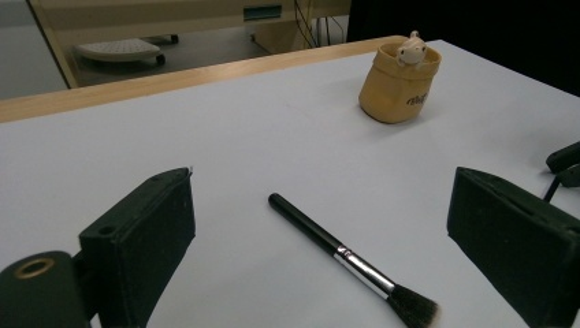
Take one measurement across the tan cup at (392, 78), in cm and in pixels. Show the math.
True size ≈ 7.5 cm
Edges: (369, 69), (427, 93)
Apparent size = √((427 − 369)² + (93 − 69)²) = 63 px
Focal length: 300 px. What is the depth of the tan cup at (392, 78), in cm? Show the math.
Depth = focal length × true size ÷ apparent size = 300 × 7.5 ÷ 63 = 35.7 cm
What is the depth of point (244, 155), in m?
0.303
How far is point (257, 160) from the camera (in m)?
0.299
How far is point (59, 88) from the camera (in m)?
1.181
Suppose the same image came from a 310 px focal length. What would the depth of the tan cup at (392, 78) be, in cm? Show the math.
Depth = focal length × true size ÷ apparent size = 310 × 7.5 ÷ 63 = 36.9 cm
